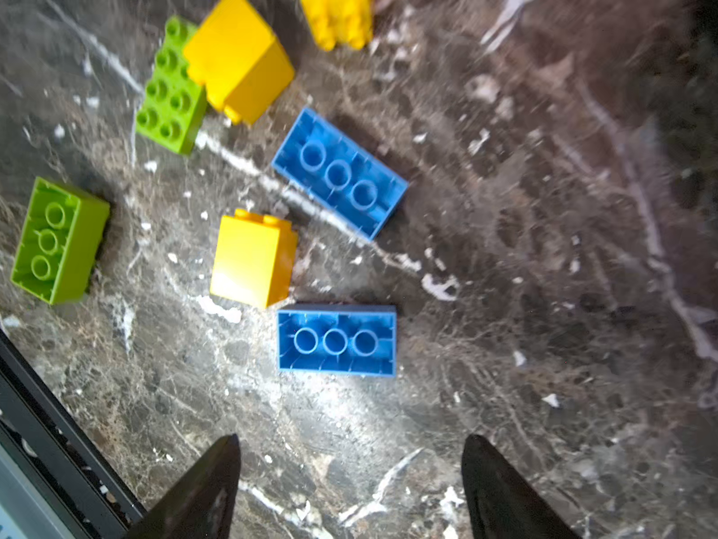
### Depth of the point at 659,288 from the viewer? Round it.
~16 cm

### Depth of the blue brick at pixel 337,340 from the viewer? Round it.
~16 cm

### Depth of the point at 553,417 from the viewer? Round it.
~17 cm

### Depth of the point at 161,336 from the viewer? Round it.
~19 cm

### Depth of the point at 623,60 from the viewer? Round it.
~16 cm

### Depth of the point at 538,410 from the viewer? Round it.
~17 cm

